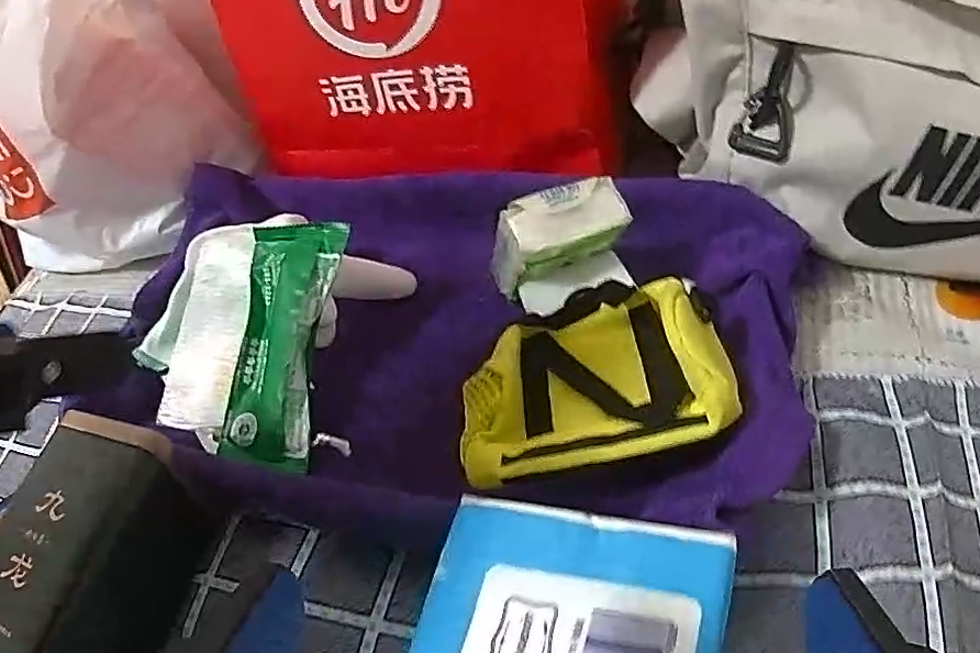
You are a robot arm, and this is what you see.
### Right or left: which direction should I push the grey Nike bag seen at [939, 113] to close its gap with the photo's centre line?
Left

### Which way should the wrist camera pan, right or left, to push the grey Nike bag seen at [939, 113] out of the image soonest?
Left

